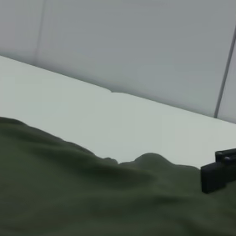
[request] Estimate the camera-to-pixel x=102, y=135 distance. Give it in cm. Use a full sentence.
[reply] Pixel x=102, y=135 lies at roughly 66.8 centimetres from the camera.
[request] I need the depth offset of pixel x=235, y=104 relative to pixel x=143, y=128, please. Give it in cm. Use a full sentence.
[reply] Taking pixel x=143, y=128 as the reference, pixel x=235, y=104 is farther away by 14.3 centimetres.
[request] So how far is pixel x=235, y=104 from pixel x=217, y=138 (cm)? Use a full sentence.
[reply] Between pixel x=235, y=104 and pixel x=217, y=138, the distance is 14.0 centimetres.
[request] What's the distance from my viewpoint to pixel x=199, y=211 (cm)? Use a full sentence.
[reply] Pixel x=199, y=211 appears at a camera distance of 48.5 centimetres.
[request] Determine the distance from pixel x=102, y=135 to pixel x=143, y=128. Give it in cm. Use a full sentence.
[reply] The distance separating pixel x=102, y=135 and pixel x=143, y=128 is roughly 8.7 centimetres.
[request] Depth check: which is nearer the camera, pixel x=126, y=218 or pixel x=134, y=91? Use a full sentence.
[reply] Out of pixel x=126, y=218 and pixel x=134, y=91, closest to the camera is pixel x=126, y=218.
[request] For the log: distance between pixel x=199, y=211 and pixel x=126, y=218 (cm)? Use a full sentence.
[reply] Pixel x=199, y=211 and pixel x=126, y=218 sit about 8.0 centimetres from each other.
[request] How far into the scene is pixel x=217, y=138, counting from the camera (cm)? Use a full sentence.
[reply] From the viewpoint of this photo, pixel x=217, y=138 is 75.9 centimetres away.
